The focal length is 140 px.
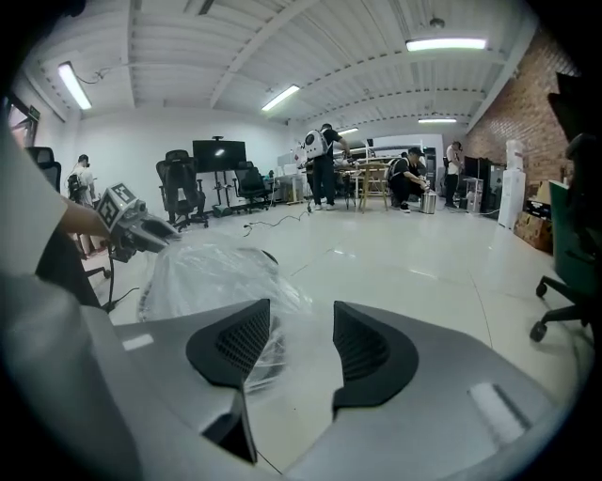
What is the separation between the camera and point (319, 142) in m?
1.935

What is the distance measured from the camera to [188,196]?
158.9cm

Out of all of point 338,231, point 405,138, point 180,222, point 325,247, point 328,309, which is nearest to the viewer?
point 328,309

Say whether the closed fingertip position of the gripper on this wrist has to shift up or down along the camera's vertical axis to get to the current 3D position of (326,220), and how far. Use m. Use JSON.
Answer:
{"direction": "up", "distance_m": 0.243}

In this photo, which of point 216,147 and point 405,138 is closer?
point 216,147

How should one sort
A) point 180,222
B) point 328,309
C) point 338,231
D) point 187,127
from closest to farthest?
point 328,309, point 338,231, point 180,222, point 187,127

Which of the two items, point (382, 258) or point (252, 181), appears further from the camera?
point (252, 181)

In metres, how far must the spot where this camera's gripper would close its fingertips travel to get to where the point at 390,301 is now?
0.497

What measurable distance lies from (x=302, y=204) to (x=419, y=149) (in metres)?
2.719

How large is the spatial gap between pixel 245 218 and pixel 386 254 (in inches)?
84.48

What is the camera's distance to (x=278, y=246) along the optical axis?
3.337 ft

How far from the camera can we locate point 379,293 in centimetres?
47.6

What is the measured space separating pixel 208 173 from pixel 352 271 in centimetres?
357.0

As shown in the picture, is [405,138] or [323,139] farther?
[405,138]

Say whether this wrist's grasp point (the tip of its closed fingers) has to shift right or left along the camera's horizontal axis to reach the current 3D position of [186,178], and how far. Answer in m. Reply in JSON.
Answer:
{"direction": "left", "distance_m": 1.479}

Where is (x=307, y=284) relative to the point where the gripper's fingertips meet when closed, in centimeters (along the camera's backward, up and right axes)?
(-47.8, -15.3, 3.7)

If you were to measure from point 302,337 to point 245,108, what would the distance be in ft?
15.977

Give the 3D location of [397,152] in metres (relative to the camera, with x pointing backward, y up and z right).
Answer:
(-4.272, 3.141, 3.666)

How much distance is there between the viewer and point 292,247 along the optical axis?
3.205ft

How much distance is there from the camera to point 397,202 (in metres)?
2.307

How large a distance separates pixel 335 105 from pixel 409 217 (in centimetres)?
406.2

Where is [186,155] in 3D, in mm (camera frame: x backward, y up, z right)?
(-1385, 1033, -1453)

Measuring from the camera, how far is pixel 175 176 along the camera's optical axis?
1.385 meters

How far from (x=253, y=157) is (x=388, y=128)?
15.996 feet

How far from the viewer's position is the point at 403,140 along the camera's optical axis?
4.040 meters

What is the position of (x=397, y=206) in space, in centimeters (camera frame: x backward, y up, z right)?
(-233.5, 55.9, 183.0)

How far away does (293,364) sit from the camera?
273 mm
